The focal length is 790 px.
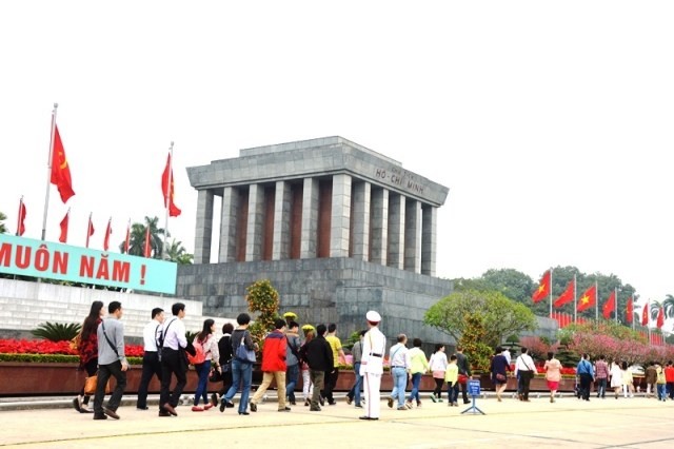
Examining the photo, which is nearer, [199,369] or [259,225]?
[199,369]

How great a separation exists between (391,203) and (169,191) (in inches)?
824

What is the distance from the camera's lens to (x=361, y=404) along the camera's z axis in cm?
1800

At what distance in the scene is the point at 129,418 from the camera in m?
12.2

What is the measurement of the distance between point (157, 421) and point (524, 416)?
8205mm

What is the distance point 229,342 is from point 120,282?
17606 mm

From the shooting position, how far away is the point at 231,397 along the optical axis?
14.2 meters

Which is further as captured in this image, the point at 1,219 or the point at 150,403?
the point at 1,219

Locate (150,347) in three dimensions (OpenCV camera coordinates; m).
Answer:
(-3.10, 2.04, 13.11)

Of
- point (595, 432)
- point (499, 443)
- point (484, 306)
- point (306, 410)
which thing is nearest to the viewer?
point (499, 443)

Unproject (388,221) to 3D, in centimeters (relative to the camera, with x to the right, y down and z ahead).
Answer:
(349, -18, 5394)

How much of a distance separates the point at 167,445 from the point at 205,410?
578 centimetres

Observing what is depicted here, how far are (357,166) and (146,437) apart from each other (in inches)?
1547

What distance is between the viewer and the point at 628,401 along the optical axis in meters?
28.8

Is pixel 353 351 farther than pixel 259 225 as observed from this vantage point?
No

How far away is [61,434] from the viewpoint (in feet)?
31.9

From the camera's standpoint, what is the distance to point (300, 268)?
147ft

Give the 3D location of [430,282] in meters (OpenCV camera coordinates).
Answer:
(5.84, 3.66, 49.50)

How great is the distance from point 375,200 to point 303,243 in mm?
6475

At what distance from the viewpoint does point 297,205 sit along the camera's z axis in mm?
51906

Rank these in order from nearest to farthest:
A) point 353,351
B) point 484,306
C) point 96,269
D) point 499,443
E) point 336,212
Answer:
point 499,443, point 353,351, point 96,269, point 484,306, point 336,212

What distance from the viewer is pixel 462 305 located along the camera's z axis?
38.7 m

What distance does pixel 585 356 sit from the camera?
28172 millimetres
